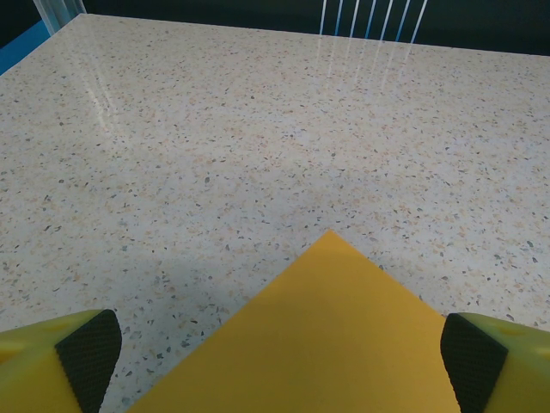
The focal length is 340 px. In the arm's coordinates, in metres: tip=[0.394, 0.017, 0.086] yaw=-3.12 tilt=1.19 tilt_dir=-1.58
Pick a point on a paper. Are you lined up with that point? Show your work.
Paper: at (335, 318)
Going straight down, the gripper lands at: (270, 392)
Offset right in the picture ~ 0.033 m
Offset up in the picture ~ 0.035 m
Picture right, in the arm's axes = (cos(yaw), sin(yaw)) = (cos(-3.12), sin(-3.12)) = (-1.000, -0.022)
Picture up, in the arm's axes = (-sin(yaw), cos(yaw)) = (0.022, -1.000)
Move = offset right * picture right + offset up * picture up = 0.033 * (-1.000, -0.022) + 0.035 * (0.022, -1.000) = (-0.032, -0.036) m
Target = tip + move = (0.394, 0.017) + (-0.032, -0.036) = (0.362, -0.019) m
Distance to move = sqrt((-0.032)**2 + (-0.036)**2) = 0.048 m
Lined up (within 0.02 m)? 0.048 >= 0.02, so no
